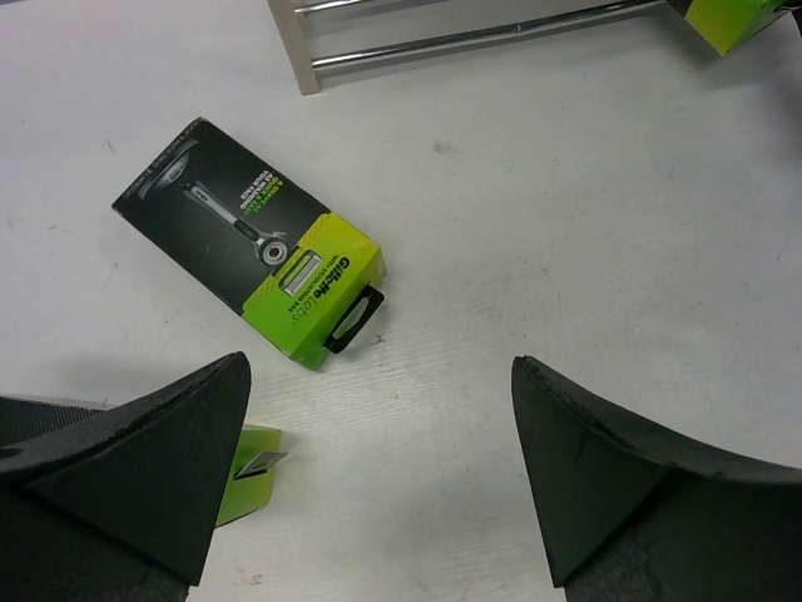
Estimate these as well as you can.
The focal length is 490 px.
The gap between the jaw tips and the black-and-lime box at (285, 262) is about 21 centimeters.
